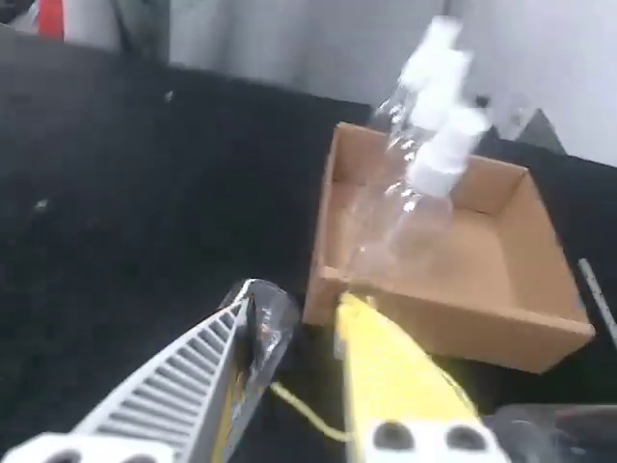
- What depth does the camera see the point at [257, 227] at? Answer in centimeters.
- 33.0 cm
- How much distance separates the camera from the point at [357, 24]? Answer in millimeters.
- 626 mm
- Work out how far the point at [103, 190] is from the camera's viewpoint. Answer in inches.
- 12.9 in
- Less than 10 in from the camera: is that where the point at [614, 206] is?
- no
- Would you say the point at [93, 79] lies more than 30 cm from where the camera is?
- yes
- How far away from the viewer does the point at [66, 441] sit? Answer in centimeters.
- 7.1 cm
